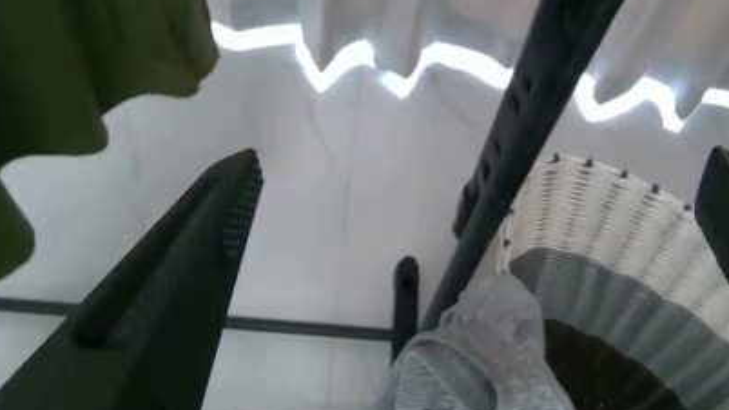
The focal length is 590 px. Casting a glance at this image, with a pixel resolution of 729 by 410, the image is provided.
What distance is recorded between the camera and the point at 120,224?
97.5 centimetres

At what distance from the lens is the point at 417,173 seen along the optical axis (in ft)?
3.530

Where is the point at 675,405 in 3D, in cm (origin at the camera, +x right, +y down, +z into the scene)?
(40.2, 25.9, 72.0)

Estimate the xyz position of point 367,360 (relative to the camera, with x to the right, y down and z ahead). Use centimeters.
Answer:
(0.8, 22.6, 87.6)

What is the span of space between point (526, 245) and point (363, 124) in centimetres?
53.1

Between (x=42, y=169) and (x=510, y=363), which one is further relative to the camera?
(x=42, y=169)

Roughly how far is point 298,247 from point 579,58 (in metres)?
0.720

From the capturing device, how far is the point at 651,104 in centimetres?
117.6

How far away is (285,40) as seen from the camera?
117.5cm

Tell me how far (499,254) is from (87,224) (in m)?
0.710

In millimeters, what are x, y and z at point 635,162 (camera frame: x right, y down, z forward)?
(546, -86, 1118)

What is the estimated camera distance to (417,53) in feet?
3.664

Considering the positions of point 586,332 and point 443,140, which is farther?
point 443,140

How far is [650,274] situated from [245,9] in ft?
2.820

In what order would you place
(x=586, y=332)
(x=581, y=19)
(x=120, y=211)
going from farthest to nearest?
(x=120, y=211), (x=586, y=332), (x=581, y=19)

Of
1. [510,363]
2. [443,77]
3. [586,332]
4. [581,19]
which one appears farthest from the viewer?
[443,77]

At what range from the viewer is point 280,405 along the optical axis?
32.96 inches

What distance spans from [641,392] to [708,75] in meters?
0.676

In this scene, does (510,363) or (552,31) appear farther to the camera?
(510,363)

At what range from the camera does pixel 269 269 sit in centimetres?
95.5

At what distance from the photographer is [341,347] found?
2.910 feet

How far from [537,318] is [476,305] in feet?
0.176

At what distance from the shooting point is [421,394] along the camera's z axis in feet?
1.476
